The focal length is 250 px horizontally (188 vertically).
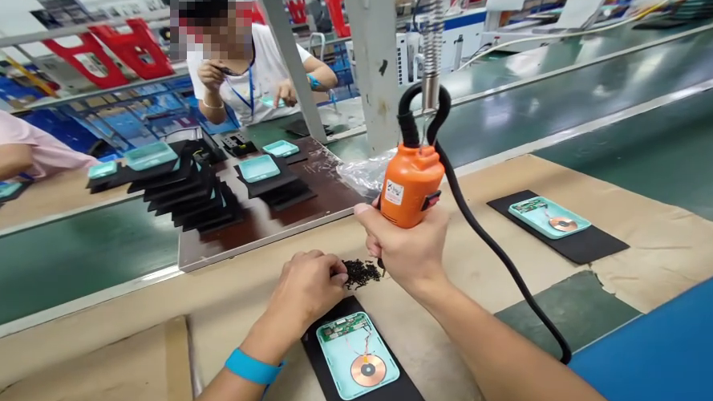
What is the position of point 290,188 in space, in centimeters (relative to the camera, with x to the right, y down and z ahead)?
(-13.3, -2.8, 53.3)

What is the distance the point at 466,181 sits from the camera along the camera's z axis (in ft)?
1.825

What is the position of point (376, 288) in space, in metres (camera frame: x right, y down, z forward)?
(0.030, 0.173, 0.350)

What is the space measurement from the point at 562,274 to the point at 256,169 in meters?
0.603

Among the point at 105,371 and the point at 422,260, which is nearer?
the point at 422,260

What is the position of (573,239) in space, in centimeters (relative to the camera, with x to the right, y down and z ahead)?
(34.1, 8.1, 37.4)

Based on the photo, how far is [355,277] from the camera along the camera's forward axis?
0.377 metres

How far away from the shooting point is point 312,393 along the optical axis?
0.792 feet

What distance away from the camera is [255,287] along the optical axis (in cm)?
39.7

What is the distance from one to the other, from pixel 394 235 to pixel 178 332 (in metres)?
0.386

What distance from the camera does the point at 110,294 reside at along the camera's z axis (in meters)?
0.445

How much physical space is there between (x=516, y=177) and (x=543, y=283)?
31.4 centimetres

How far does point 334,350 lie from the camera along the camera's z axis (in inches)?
10.86

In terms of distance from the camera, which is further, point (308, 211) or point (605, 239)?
point (308, 211)

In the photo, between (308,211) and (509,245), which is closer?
(509,245)

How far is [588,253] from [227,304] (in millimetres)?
562

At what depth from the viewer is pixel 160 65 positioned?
311.1 centimetres

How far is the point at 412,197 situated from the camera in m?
0.192

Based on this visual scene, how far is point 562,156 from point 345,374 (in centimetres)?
71.0

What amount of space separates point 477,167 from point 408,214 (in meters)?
0.468

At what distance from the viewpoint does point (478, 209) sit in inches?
18.49
